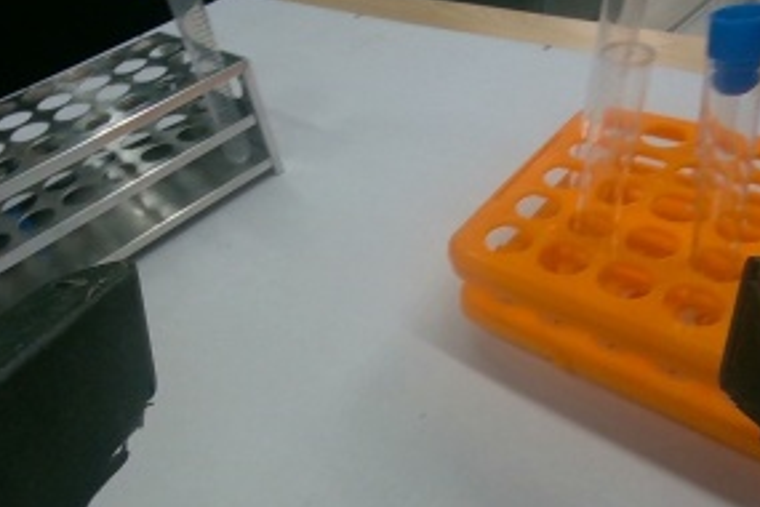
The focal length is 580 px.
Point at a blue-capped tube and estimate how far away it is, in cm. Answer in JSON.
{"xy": [742, 22], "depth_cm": 14.4}
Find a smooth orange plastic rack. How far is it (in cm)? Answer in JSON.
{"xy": [609, 305], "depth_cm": 18.7}
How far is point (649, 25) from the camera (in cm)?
199.2
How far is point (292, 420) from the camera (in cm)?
23.2
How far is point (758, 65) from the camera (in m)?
0.151
